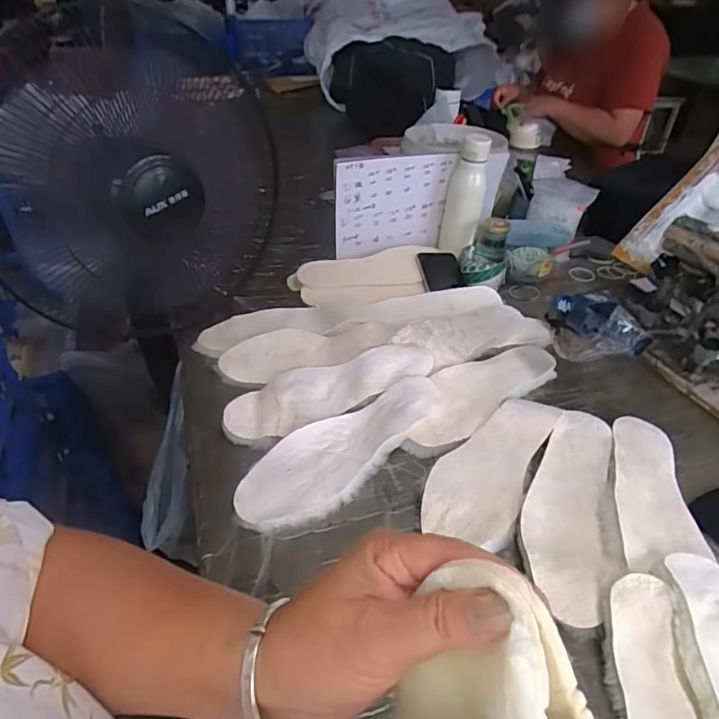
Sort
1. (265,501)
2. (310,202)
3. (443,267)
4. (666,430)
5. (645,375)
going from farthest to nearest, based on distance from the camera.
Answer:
(310,202), (443,267), (645,375), (666,430), (265,501)

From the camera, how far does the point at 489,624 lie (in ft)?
0.621

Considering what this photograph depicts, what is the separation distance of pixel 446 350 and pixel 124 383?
638 mm

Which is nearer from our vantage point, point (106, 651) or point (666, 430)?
point (106, 651)

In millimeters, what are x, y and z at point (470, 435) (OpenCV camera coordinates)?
(134, 92, 608)

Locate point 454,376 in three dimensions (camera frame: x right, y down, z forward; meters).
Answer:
(0.129, 0.023, 0.683)

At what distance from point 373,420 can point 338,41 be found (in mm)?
1452

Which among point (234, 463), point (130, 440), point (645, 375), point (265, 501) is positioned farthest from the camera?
point (130, 440)

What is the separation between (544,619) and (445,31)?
1818mm

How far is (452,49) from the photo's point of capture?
1.643 metres

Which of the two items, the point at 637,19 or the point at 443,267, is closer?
the point at 443,267

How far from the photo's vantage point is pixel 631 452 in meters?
0.587

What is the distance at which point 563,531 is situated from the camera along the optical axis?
502mm

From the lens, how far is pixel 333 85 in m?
1.759

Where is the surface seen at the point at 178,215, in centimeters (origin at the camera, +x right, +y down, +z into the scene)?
(-25.3, -20.2, 70.7)

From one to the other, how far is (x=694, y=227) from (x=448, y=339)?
359 mm

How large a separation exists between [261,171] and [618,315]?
556 mm

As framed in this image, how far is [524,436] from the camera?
60.6cm

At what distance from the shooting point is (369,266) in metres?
0.901

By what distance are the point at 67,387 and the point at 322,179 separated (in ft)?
2.466

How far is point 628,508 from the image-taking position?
0.514 metres

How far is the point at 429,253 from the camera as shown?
0.948 m

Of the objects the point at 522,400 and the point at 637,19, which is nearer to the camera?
the point at 522,400
